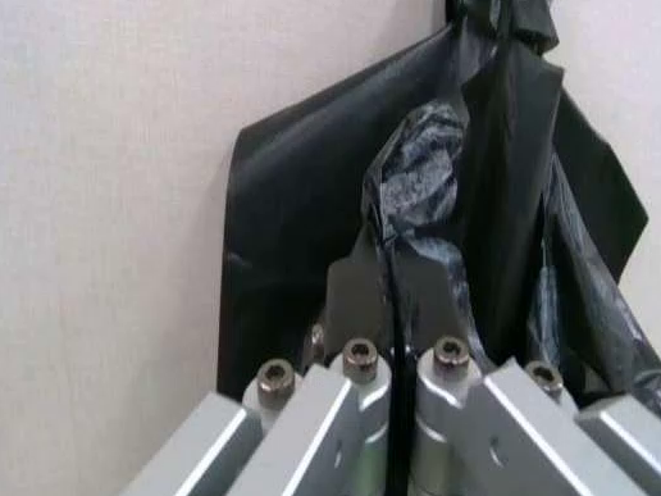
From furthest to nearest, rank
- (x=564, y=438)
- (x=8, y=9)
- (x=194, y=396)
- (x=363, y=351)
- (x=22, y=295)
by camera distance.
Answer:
(x=194, y=396) > (x=22, y=295) > (x=8, y=9) > (x=363, y=351) > (x=564, y=438)

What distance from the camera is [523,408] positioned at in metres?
0.07

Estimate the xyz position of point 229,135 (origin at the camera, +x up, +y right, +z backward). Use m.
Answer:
(0.047, -0.055, -0.229)

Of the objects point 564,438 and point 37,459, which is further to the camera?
point 37,459

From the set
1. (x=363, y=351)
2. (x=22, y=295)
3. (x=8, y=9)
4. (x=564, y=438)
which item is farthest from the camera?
(x=22, y=295)

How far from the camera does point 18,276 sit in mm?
221

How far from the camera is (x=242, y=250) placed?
21.6 cm

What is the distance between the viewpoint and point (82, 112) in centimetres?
20.7

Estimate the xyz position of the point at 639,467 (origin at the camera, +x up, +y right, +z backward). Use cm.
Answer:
(-2.8, 5.3, -6.9)

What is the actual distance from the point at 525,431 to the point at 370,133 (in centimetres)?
16.1

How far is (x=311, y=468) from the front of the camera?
69 millimetres

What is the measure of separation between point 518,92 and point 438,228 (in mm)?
81

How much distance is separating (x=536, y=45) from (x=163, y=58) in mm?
182

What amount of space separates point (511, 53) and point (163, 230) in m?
0.19

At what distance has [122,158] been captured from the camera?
218 millimetres

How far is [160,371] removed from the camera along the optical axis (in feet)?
0.85

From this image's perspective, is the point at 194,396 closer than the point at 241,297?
No

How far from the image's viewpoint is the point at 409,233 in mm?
131

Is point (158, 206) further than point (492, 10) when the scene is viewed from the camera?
Yes

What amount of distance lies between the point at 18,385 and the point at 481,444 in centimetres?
26.1

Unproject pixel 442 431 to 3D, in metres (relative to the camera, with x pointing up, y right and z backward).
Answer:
(-0.031, 0.025, -0.091)

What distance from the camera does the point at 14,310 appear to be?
0.741 ft
